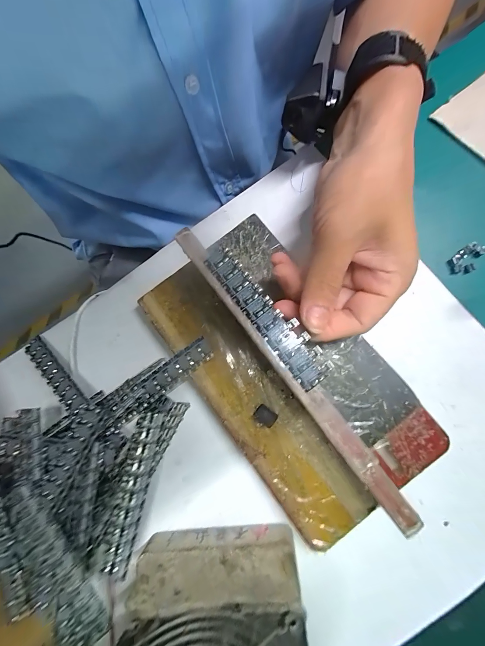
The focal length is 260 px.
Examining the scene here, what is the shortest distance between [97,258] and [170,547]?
0.37 m

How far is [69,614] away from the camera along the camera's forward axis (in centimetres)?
19.2

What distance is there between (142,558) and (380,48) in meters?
0.39

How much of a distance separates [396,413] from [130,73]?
0.994 ft

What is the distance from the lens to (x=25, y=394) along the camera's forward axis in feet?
0.78

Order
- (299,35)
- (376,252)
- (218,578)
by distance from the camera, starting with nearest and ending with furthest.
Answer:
(376,252), (218,578), (299,35)

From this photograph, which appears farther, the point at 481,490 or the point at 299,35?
the point at 299,35

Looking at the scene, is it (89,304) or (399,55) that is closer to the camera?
(399,55)

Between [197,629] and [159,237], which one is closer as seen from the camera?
[197,629]

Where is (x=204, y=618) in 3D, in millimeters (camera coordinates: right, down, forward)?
(-25, 190, 166)

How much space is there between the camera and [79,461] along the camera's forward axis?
0.599ft

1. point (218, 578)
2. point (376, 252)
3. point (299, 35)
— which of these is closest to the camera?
point (376, 252)

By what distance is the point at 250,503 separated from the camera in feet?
0.66

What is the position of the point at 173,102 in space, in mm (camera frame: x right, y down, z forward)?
(-54, -173, 201)

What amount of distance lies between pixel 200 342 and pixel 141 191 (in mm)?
170

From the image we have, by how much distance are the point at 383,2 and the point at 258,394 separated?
0.32 meters

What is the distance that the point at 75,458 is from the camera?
0.601ft

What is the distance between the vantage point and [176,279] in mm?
224

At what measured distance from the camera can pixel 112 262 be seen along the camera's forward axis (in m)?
0.35

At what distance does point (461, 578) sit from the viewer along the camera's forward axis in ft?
0.60

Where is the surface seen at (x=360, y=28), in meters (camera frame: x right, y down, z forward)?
(0.094, -0.235, 0.205)

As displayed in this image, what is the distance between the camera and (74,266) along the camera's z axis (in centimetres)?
118.4

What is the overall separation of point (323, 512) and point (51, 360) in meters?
0.25
